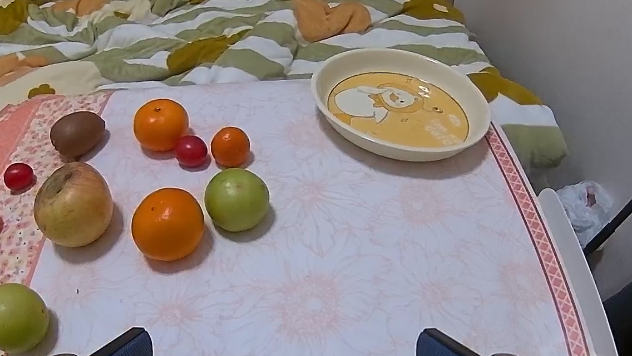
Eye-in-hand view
The real width of the large orange seen at column 168, row 219 is roughly 6cm.
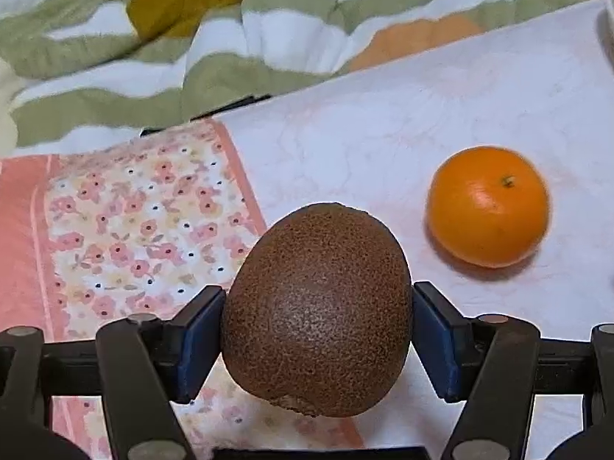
The real width of the kiwi seen at column 317, row 305 is roughly 5cm.
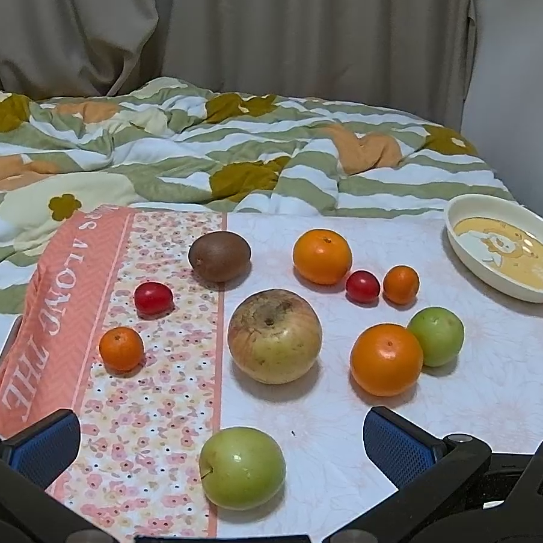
The real width of the brown kiwi seen at column 220, row 257 is roughly 6cm.
